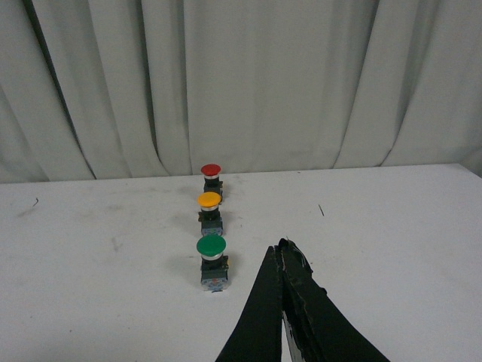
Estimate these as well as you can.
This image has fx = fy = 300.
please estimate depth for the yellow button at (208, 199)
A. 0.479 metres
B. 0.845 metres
A
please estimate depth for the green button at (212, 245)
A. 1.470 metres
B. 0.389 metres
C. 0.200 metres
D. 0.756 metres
B
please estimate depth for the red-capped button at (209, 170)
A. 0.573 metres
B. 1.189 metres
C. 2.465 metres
A
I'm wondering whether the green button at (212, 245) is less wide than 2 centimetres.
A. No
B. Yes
A
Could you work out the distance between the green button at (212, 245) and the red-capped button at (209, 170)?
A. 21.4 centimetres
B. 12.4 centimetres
A
